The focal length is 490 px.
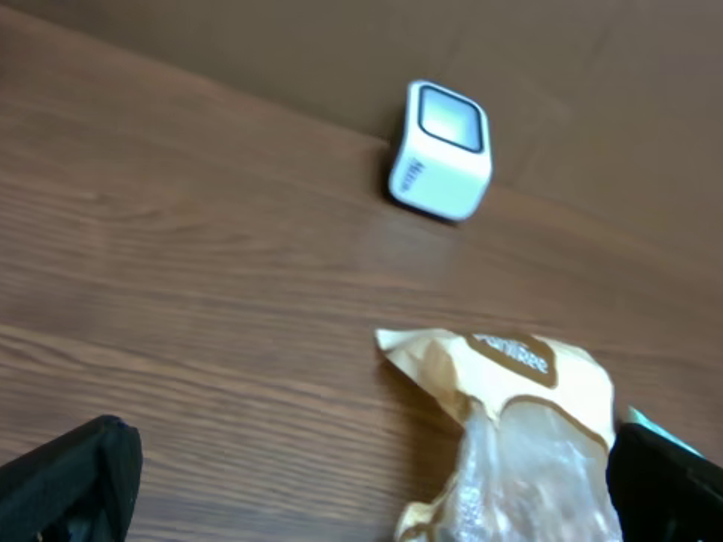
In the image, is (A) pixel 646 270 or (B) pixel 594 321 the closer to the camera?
(B) pixel 594 321

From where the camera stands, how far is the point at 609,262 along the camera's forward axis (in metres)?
0.566

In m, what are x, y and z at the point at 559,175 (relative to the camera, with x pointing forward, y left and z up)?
(0.623, -0.255, 0.123)

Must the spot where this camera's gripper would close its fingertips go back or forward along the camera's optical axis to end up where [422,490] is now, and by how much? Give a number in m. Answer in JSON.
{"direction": "forward", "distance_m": 0.156}

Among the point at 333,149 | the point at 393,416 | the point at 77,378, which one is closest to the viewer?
the point at 77,378

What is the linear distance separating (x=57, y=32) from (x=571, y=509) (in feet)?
1.938

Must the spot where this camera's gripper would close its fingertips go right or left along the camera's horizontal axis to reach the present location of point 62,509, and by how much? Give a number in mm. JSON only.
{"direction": "left", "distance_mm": 47}

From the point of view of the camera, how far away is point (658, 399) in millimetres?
393

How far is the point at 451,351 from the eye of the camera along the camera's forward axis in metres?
0.258

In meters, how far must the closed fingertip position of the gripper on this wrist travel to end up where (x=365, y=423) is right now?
0.182

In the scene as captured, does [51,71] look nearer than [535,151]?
Yes

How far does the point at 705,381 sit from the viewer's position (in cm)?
44.3

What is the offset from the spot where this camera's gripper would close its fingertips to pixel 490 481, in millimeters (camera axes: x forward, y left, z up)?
(114, -55, -57)

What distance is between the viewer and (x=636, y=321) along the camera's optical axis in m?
0.480

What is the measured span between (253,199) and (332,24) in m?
0.237

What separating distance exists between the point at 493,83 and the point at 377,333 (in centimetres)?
36.3

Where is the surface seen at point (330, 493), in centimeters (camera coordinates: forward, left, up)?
(23.2, 1.5, -10.6)

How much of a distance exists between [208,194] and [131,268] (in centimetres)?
10.3

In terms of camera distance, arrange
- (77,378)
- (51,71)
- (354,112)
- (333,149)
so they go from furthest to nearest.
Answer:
(354,112), (333,149), (51,71), (77,378)

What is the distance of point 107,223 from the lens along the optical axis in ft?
1.025

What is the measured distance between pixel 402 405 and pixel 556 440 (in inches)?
3.42

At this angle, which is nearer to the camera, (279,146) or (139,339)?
(139,339)

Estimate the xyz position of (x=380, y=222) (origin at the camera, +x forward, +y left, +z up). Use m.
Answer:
(0.439, -0.017, 0.044)

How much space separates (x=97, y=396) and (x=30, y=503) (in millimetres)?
176

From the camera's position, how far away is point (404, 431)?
0.903ft

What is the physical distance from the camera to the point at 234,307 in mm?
298

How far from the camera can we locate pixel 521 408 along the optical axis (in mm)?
267
